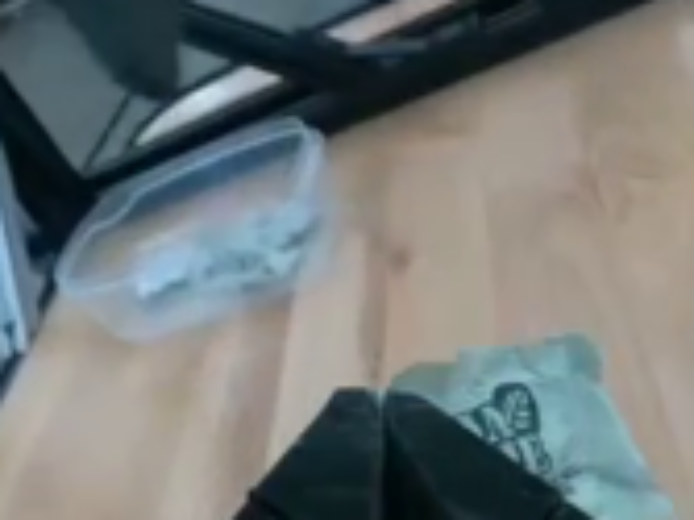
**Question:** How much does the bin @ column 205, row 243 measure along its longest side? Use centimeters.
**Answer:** 13.7 cm

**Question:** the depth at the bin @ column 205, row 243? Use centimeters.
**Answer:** 41.5 cm

